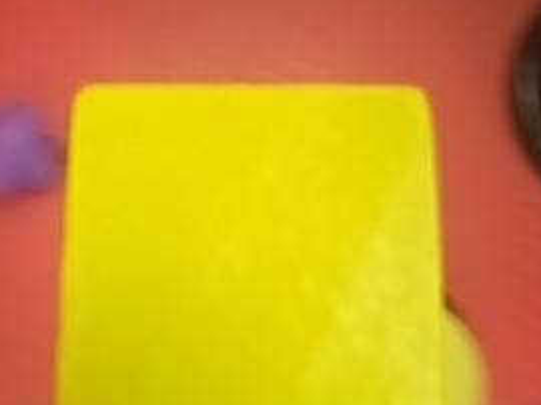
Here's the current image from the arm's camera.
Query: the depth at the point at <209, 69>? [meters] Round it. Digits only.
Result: 0.25
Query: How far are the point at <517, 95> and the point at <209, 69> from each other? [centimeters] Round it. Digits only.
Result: 12
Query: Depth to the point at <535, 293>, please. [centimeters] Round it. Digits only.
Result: 26
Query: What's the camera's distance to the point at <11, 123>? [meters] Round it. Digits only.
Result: 0.21
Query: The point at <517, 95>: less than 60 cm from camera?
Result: Yep.
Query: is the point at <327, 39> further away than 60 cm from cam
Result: Nope.
